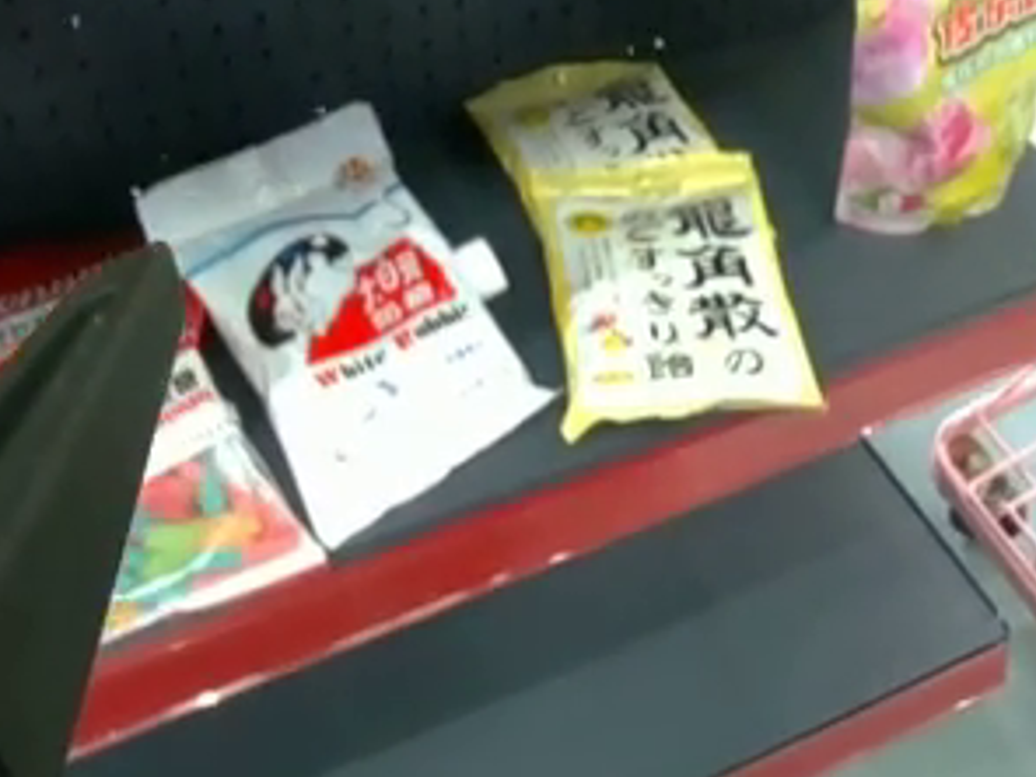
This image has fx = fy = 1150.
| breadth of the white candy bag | 12.0 centimetres |
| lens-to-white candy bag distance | 56.0 centimetres |
